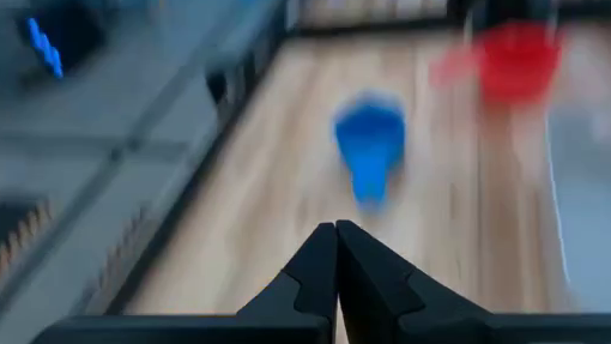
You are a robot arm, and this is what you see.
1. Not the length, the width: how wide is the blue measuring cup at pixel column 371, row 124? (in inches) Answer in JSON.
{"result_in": 2.8}
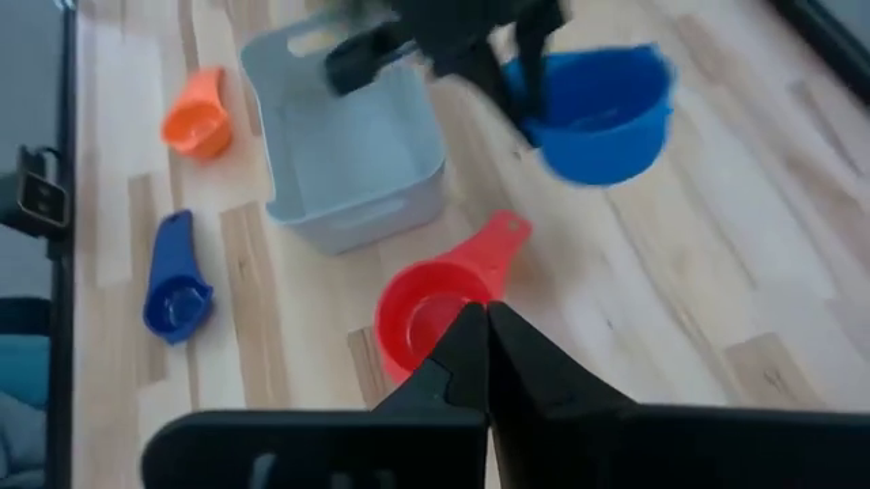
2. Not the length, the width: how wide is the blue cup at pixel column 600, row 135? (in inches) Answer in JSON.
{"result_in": 3.0}
